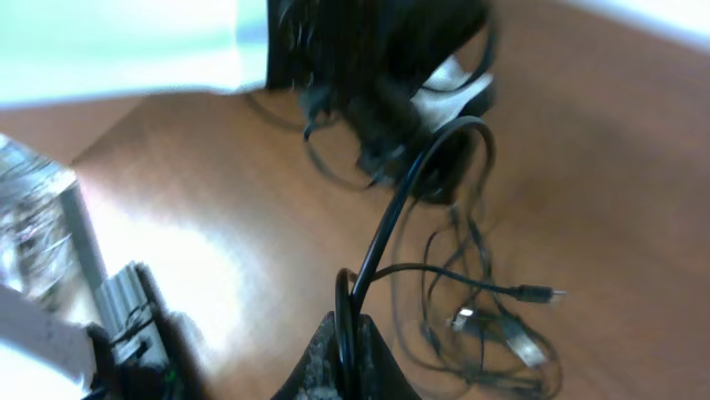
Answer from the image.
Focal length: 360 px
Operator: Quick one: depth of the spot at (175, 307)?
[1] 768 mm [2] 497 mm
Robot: [2]
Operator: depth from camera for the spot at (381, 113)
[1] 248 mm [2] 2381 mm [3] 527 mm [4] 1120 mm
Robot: [1]
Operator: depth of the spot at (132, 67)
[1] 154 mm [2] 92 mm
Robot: [1]
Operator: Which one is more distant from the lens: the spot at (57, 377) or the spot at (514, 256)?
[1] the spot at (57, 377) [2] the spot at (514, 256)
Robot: [2]
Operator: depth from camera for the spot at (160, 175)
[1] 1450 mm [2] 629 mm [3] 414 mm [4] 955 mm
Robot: [2]
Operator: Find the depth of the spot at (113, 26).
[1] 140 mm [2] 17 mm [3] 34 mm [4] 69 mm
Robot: [1]
